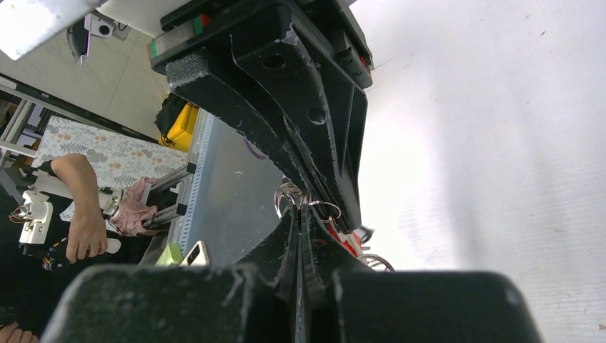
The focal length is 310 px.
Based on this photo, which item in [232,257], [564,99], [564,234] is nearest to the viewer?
[564,234]

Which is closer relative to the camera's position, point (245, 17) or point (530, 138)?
point (245, 17)

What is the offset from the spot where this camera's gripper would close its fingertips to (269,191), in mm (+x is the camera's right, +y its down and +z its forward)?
(-66, 17, 451)

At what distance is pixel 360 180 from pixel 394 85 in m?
0.159

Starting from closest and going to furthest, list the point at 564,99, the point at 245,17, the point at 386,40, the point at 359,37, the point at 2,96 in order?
1. the point at 245,17
2. the point at 359,37
3. the point at 564,99
4. the point at 386,40
5. the point at 2,96

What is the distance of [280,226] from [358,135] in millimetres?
91

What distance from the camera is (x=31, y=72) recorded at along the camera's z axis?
2.138 meters

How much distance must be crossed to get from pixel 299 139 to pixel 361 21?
546 millimetres

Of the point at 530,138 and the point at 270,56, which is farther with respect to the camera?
the point at 530,138

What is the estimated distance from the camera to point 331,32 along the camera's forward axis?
139 millimetres

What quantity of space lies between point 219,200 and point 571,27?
2.161 ft

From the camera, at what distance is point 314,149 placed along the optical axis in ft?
0.463

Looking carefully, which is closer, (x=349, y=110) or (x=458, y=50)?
(x=349, y=110)

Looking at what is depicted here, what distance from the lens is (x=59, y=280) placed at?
88.4cm

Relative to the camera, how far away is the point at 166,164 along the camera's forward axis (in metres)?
2.458

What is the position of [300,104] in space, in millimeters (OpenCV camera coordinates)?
(-1, -28, 124)

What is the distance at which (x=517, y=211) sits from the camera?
30.5cm

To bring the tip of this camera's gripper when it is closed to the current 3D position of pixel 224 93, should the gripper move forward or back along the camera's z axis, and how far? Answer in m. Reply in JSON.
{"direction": "back", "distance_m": 0.032}

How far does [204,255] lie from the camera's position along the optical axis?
0.664 meters

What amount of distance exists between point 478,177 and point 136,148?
2.525m

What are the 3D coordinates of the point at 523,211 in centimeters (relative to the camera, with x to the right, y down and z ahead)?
(21.7, 3.6, 30.1)

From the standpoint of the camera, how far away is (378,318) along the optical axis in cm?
3.0

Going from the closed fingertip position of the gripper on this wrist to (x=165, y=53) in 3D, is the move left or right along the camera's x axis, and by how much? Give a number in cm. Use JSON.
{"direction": "left", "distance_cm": 4.8}

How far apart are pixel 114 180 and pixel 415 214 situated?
238.9 centimetres

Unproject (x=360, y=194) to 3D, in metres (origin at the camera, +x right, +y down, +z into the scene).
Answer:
(0.082, 0.029, 0.447)

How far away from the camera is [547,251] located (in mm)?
278

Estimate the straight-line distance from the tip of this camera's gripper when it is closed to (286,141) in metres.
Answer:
0.034
